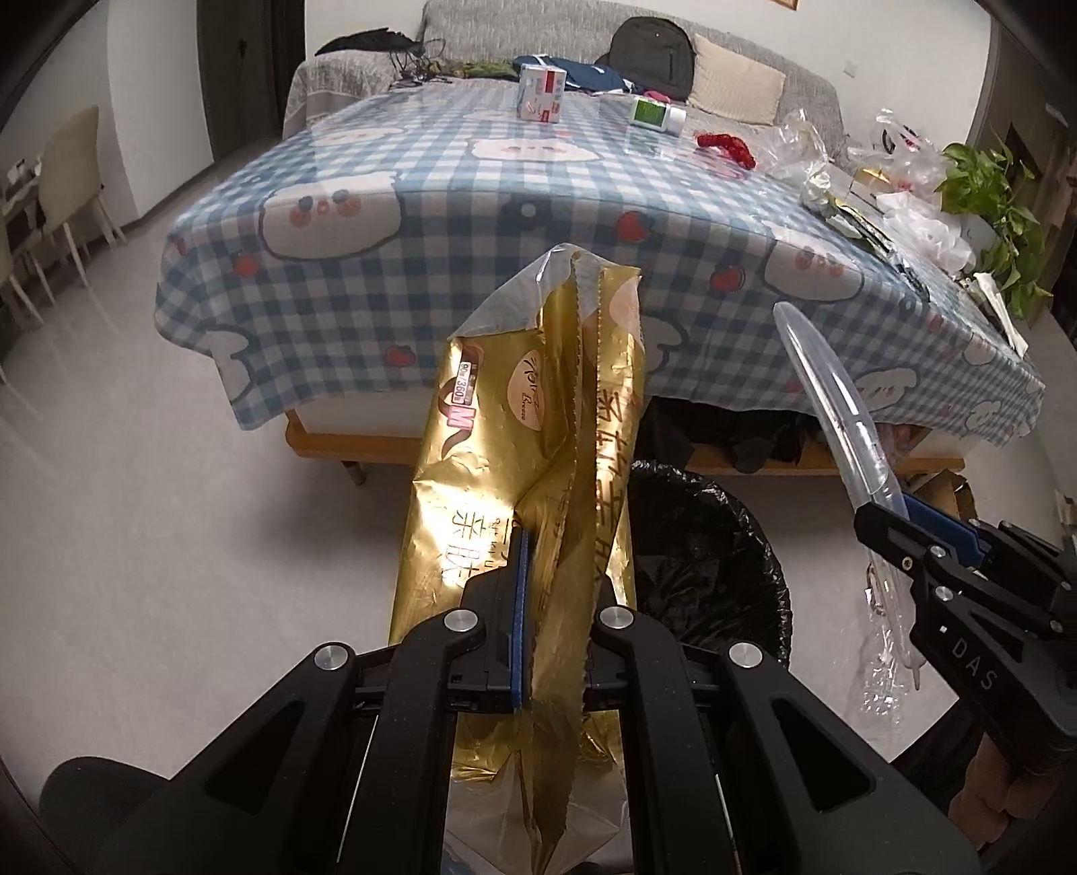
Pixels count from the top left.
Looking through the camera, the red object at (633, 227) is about 23 centimetres away.
